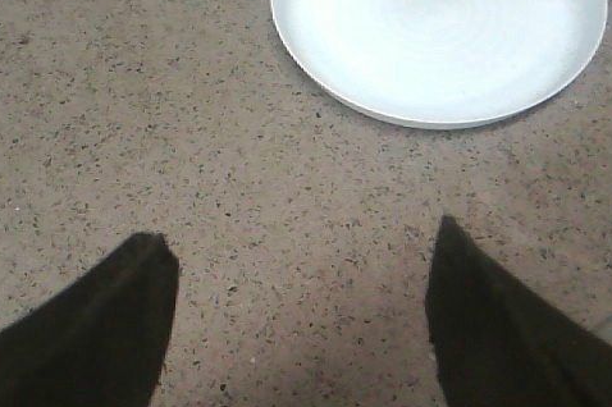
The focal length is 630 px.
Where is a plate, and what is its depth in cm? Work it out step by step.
Pixel: (438, 3)
Edges: (272, 3), (606, 3)
Size in the image = 606 − 272 = 334 px
True size ≈ 18.1 cm
Depth = focal length × true size ÷ size in the image = 630 × 18.1 ÷ 334 = 34.1 cm
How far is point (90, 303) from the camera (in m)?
0.09
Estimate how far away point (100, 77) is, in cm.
35.6
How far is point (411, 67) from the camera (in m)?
0.34
